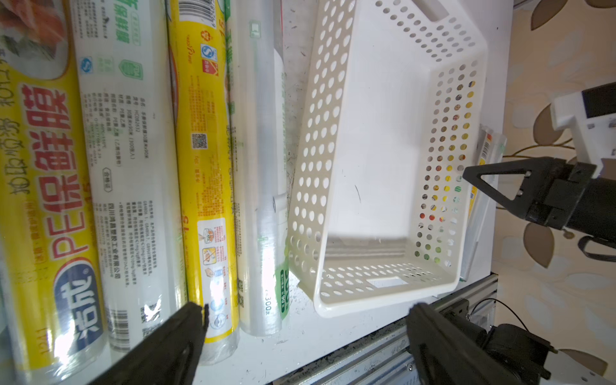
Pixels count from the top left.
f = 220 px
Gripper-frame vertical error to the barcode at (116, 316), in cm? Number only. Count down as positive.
4.0
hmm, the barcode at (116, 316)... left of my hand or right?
left
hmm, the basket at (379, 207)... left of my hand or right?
right
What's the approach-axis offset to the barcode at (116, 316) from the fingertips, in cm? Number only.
2.6
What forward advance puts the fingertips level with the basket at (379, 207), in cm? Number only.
21.9
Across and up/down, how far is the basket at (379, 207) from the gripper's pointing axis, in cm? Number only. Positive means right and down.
[11.0, 8.0]
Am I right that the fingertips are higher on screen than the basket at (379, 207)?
no
